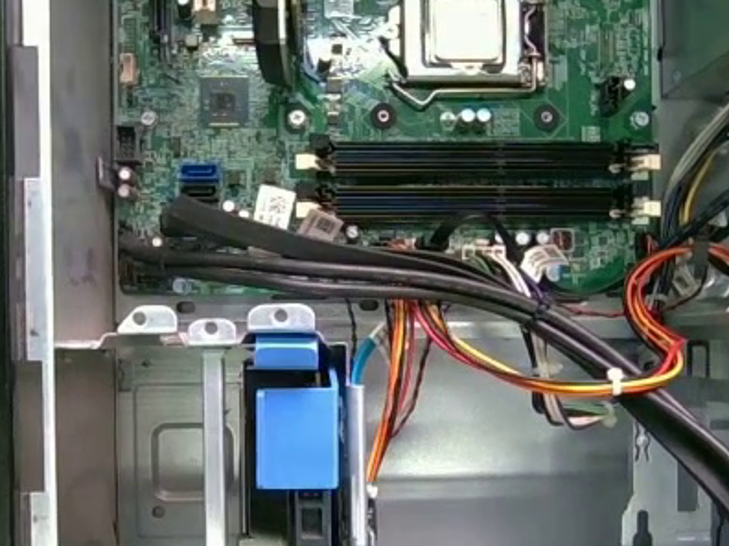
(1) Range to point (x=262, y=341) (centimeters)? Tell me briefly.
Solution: The estimated depth of point (x=262, y=341) from the camera is 18.8cm.
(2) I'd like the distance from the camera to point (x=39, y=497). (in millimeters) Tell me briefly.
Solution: From the viewpoint of this photo, point (x=39, y=497) is 169mm away.
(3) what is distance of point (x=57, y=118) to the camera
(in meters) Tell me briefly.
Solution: The distance from the camera to point (x=57, y=118) is 0.256m.
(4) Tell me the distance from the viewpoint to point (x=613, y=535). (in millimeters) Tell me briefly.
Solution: The distance between the lens and point (x=613, y=535) is 349mm.
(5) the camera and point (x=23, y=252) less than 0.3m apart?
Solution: Yes.
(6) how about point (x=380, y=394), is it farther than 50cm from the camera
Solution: No.
